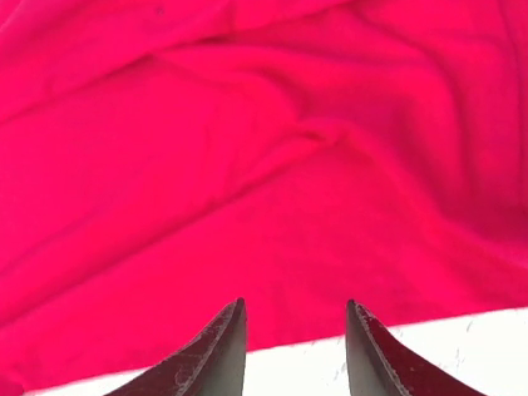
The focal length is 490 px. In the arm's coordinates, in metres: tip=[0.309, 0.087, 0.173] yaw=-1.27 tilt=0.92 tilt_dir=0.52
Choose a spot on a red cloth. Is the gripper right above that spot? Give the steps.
Red cloth: at (157, 132)
Spot straight below the gripper: (369, 284)
Error right in the image ~ -0.144 m
Error up in the image ~ 0.103 m
Image right, in the arm's axes = (cos(yaw), sin(yaw)) = (cos(-1.27), sin(-1.27)) = (0.296, -0.955)
Image up, in the arm's axes = (-sin(yaw), cos(yaw)) = (0.955, 0.296)
Move = error right * image right + error up * image up = -0.144 * (0.296, -0.955) + 0.103 * (0.955, 0.296) = (0.056, 0.168) m
Target = tip + move = (0.309, 0.087) + (0.056, 0.168) = (0.365, 0.255) m
Length of the move = sqrt(0.056**2 + 0.168**2) = 0.177 m
Lined up (within 0.02 m)? 0.177 >= 0.02, so no
